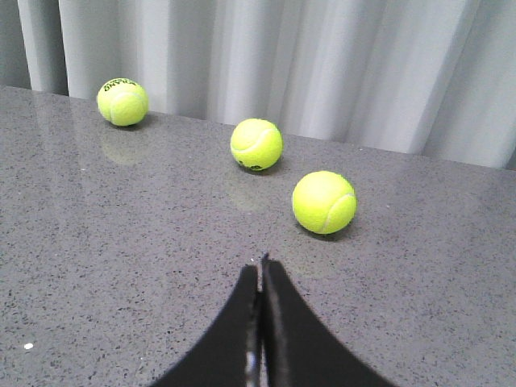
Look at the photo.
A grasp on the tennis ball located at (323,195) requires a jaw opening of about 0.07 meters.
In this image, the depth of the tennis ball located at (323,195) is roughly 0.40 meters.
